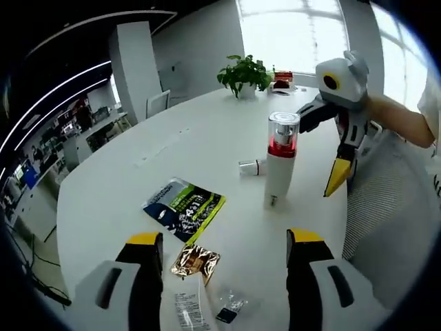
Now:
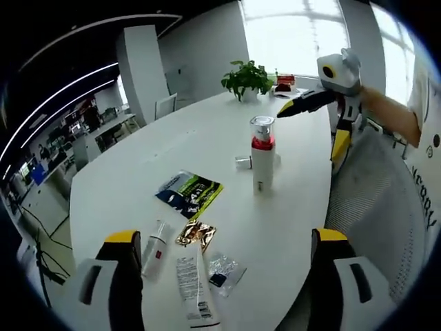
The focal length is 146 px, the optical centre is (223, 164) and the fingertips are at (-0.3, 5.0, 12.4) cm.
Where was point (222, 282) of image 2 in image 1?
[232, 318]
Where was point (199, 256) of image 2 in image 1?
[201, 291]
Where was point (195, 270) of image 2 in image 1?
[199, 309]
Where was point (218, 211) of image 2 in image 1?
[220, 231]
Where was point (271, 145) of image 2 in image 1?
[293, 152]
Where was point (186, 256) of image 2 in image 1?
[185, 292]
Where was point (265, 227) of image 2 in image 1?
[280, 251]
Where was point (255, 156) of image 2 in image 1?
[271, 164]
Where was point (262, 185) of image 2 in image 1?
[277, 199]
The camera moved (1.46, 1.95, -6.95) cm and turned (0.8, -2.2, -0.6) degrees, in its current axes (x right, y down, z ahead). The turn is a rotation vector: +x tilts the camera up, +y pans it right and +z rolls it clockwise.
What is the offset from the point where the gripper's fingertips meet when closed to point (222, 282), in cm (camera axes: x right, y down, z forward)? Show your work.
Same point in image 1: (232, 318)
Lens distortion: too large to triangulate
Depth by eye ~ 17.3 cm
Right of the camera ~ -0.2 cm
Down from the camera ~ 18.5 cm
Offset = (right, down, depth) - fingertips = (-0.2, 18.5, 17.3) - (-0.3, 5.0, 12.4) = (0.1, 13.5, 4.9) cm
Would the fingertips close on that exact spot? no
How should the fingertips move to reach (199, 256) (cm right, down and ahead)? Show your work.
Same point in image 1: (201, 291)
Lens distortion: too large to triangulate
Depth by eye ~ 20.2 cm
Right of the camera ~ -4.0 cm
Down from the camera ~ 15.1 cm
Offset = (right, down, depth) - fingertips = (-4.0, 15.1, 20.2) - (-0.3, 5.0, 12.4) = (-3.7, 10.1, 7.8) cm
Would the fingertips close on that exact spot? no
